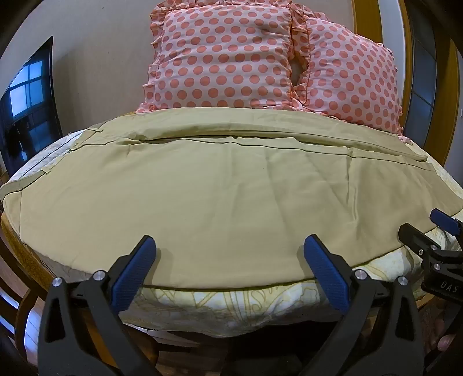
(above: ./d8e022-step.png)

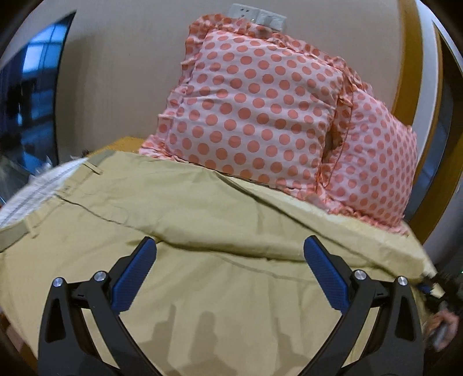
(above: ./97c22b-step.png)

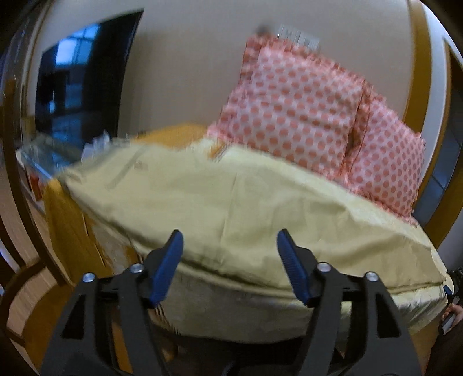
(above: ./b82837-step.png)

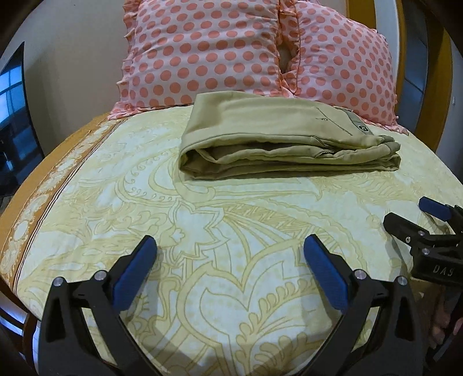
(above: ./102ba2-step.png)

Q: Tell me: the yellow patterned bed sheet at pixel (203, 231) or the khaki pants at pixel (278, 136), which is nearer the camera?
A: Comparing the yellow patterned bed sheet at pixel (203, 231) and the khaki pants at pixel (278, 136), the smaller distance from the camera belongs to the yellow patterned bed sheet.
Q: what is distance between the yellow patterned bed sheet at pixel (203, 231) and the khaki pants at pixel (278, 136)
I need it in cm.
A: The Euclidean distance from the yellow patterned bed sheet at pixel (203, 231) to the khaki pants at pixel (278, 136) measures 10.7 cm.
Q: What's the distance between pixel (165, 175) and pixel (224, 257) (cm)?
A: Pixel (165, 175) and pixel (224, 257) are 10.6 cm apart.
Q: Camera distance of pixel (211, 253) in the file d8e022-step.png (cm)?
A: The range from the camera to pixel (211, 253) in the file d8e022-step.png is 10.9 cm.
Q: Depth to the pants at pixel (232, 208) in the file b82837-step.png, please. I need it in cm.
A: Along the camera's viewing axis, the pants at pixel (232, 208) in the file b82837-step.png is 24.8 cm out.
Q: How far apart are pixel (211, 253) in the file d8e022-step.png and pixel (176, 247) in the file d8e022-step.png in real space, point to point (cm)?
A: distance from pixel (211, 253) in the file d8e022-step.png to pixel (176, 247) in the file d8e022-step.png is roughly 2.5 cm
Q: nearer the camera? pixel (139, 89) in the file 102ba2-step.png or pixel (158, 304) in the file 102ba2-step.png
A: Between pixel (139, 89) in the file 102ba2-step.png and pixel (158, 304) in the file 102ba2-step.png, the one more in the foreground is pixel (158, 304) in the file 102ba2-step.png.
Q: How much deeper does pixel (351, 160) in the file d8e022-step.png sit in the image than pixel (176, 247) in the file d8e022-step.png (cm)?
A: Measured from the camera, pixel (351, 160) in the file d8e022-step.png sits behind pixel (176, 247) in the file d8e022-step.png by 11.0 cm.
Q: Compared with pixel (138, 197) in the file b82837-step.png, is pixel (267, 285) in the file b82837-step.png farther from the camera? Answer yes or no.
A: no
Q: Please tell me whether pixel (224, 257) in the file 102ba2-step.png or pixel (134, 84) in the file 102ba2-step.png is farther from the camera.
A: Depth comparison of pixel (224, 257) in the file 102ba2-step.png and pixel (134, 84) in the file 102ba2-step.png: the farther is pixel (134, 84) in the file 102ba2-step.png.
